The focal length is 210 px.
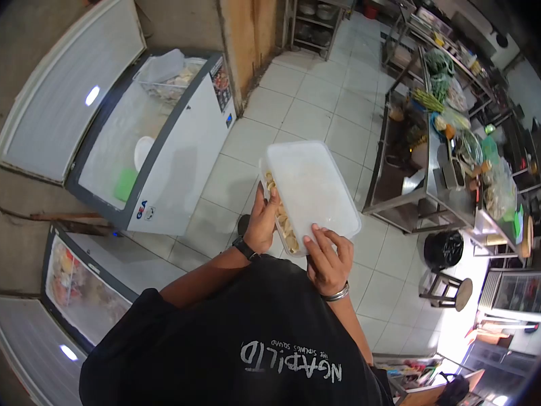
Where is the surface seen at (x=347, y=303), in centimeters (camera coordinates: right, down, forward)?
(16.6, 21.1, 38.4)

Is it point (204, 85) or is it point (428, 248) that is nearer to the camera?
point (204, 85)

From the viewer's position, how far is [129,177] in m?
1.142

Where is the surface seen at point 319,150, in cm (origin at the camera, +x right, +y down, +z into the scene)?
(11.4, -12.0, 45.8)

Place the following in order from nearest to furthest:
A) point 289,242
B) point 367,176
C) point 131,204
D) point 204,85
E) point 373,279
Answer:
point 289,242
point 131,204
point 204,85
point 373,279
point 367,176

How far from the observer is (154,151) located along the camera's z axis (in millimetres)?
805

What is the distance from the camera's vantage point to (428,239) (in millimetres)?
1437

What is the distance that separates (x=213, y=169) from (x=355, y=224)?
1.292 metres

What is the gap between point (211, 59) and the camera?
2.904 feet

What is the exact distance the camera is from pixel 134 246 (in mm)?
1317

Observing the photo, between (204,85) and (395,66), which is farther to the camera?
(395,66)

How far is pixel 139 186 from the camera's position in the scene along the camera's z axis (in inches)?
30.86

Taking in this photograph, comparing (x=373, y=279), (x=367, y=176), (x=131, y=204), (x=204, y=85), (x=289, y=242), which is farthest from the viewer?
(x=367, y=176)

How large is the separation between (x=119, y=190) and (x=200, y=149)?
612 mm

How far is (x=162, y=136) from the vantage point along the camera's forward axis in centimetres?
81.7

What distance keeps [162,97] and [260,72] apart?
1006 millimetres

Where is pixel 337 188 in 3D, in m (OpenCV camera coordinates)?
(0.146, -0.031, 0.435)

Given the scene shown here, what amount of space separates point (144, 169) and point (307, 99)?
1501 mm

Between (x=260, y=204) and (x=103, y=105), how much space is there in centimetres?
110.4

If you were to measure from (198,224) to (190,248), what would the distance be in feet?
0.675

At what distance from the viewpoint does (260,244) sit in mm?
415

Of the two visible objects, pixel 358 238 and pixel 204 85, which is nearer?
pixel 204 85

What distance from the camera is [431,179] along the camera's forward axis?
810mm
